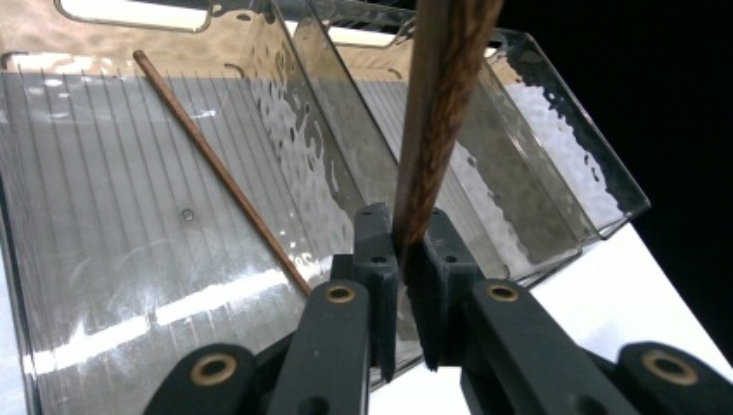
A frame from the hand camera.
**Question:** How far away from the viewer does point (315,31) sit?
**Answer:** Around 278 mm.

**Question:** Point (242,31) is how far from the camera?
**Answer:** It's roughly 279 mm from the lens.

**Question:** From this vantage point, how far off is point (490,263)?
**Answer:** Approximately 356 mm.

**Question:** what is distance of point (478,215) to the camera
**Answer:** I'd say 378 mm.

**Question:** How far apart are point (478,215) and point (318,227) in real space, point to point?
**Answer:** roughly 190 mm

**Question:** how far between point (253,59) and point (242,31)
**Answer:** 21 mm

